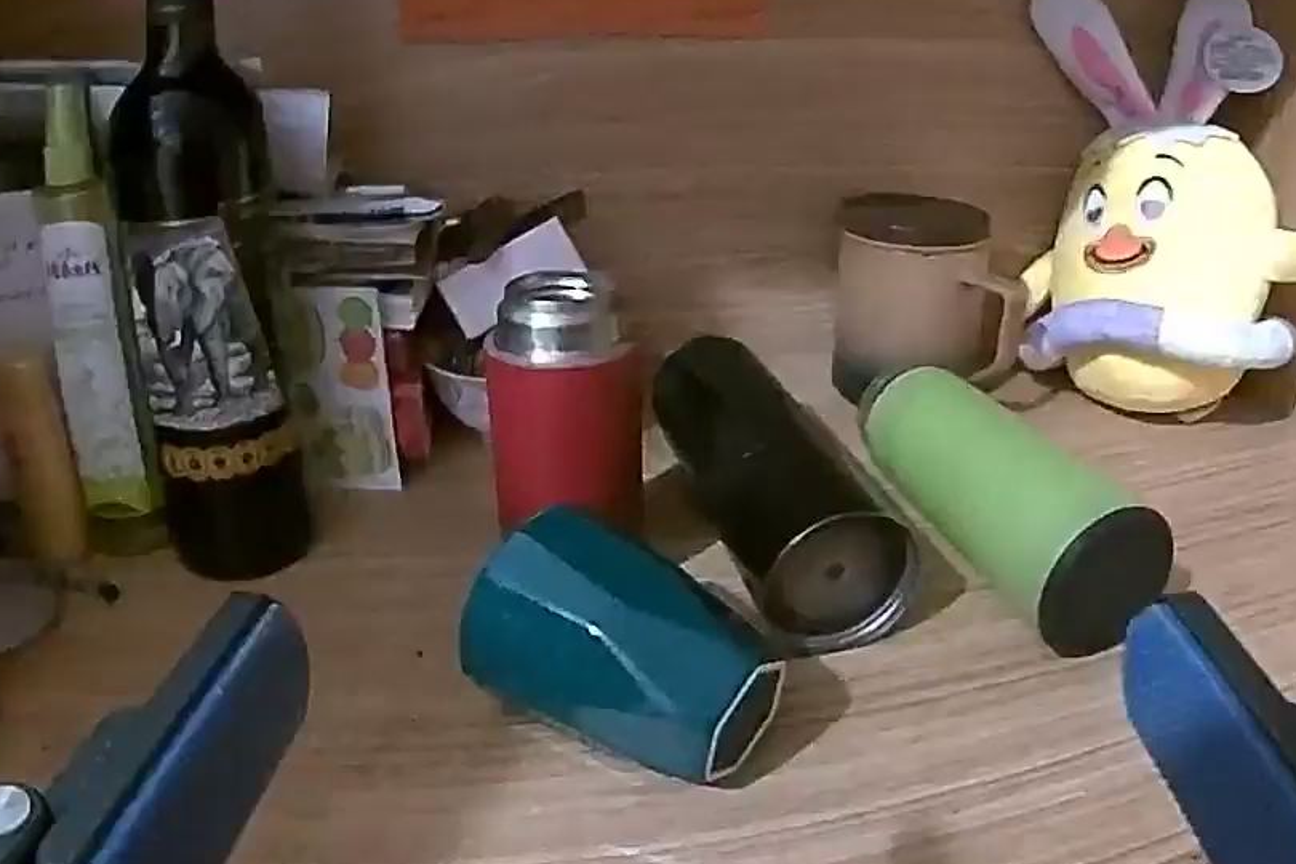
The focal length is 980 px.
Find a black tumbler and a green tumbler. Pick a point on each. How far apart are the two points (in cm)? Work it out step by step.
Black tumbler: at (828, 562), depth ~ 36.1 cm
Green tumbler: at (1068, 548), depth ~ 33.4 cm
Difference in the image plane ~ 8.6 cm
Depth difference = 36.1 - 33.4 = 2.7 cm
Straight-line distance = sqrt(difference in the image plane**2 + depth difference**2) = sqrt(8.6**2 + 2.7**2) = 9.0 cm
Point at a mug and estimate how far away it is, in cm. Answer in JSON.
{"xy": [917, 260], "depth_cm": 53.2}
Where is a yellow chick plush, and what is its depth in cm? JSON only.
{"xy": [1165, 260], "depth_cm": 51.6}
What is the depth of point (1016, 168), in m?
0.63
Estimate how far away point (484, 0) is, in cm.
52.2
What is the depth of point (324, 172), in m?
0.43
